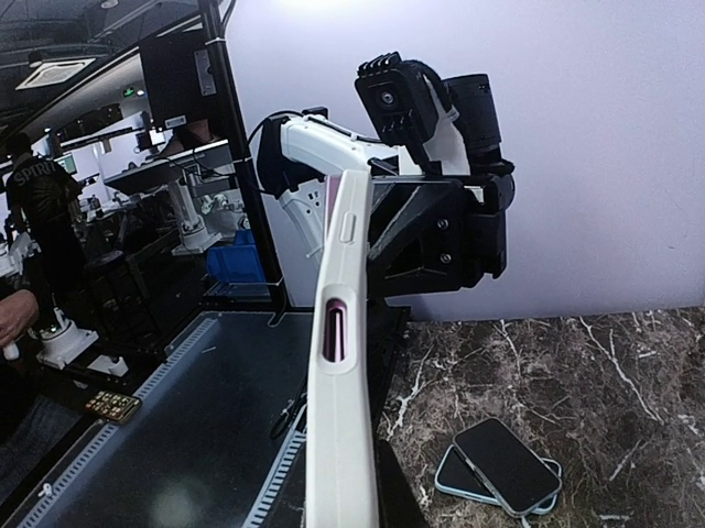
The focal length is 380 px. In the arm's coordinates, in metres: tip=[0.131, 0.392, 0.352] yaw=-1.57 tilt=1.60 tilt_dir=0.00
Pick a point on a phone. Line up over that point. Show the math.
Phone: pixel (512, 472)
Where the gripper would land: (343, 456)
Error right in the image ≈ 0.152 m
Error up in the image ≈ 0.173 m (measured parallel to the ground, though from here the point appears below the landing spot)
Image right, in the arm's axes = (cos(yaw), sin(yaw)) = (cos(-1.57), sin(-1.57)) = (0.001, -1.000)
Image up, in the arm's axes = (-sin(yaw), cos(yaw)) = (1.000, 0.001)
Move = error right × image right + error up × image up = 0.152 × (0.001, -1.000) + 0.173 × (1.000, 0.001) = (0.173, -0.152) m
Goal = tip + move = (0.131, 0.392) + (0.173, -0.152) = (0.304, 0.240) m
Distance to move = √(0.173² + (-0.152)²) = 0.230 m
Lined up before moving (within 0.02 m)? 0.230 ≥ 0.02, so no
